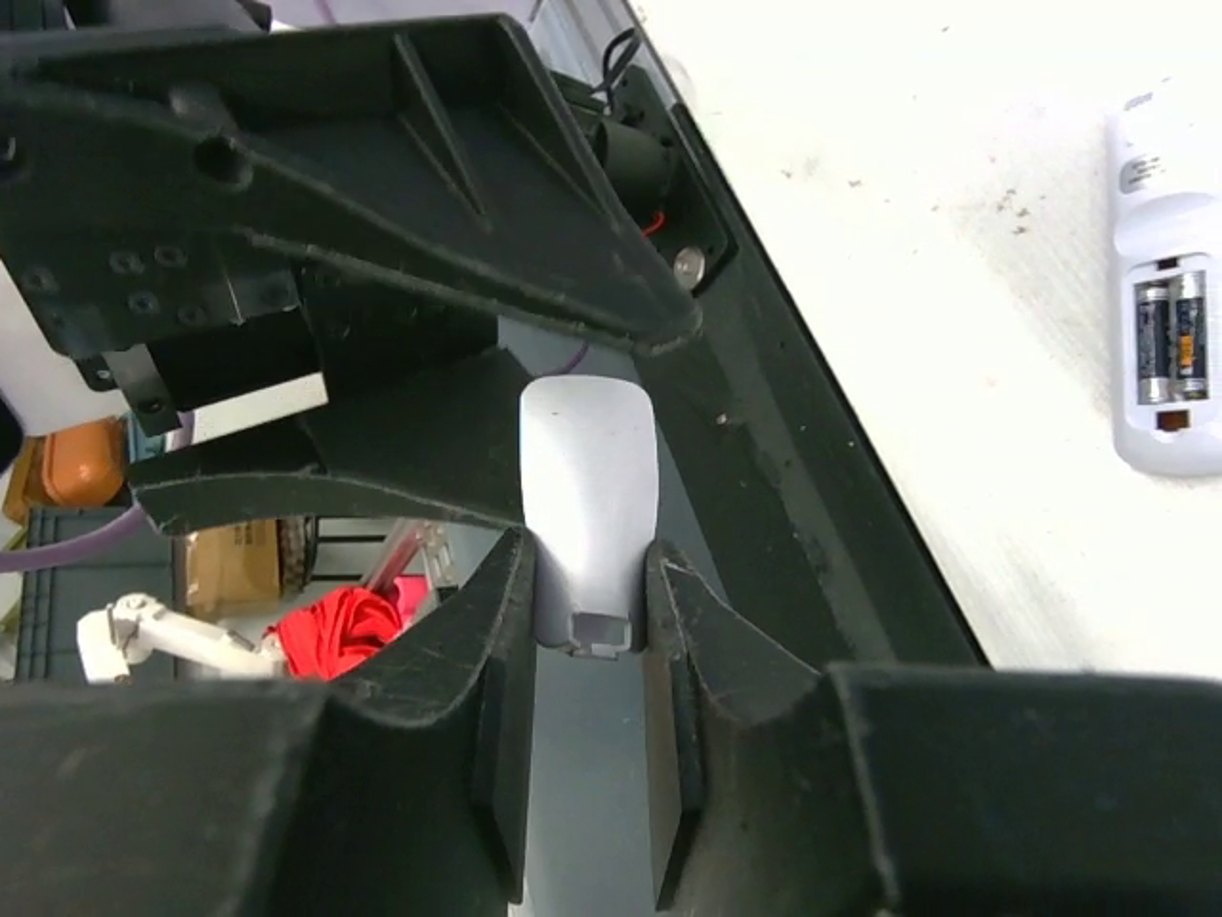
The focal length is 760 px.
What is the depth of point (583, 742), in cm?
60.0
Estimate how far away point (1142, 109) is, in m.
0.27
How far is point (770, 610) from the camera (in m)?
0.44
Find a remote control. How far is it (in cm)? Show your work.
Location: (1169, 213)
Edge pixels: (1165, 83), (1165, 474)
Size in the image = 474 - 83 = 391 px
True size ~ 14.1 cm
Depth = focal length * true size / size in the image = 760 * 14.1 / 391 = 27.4 cm
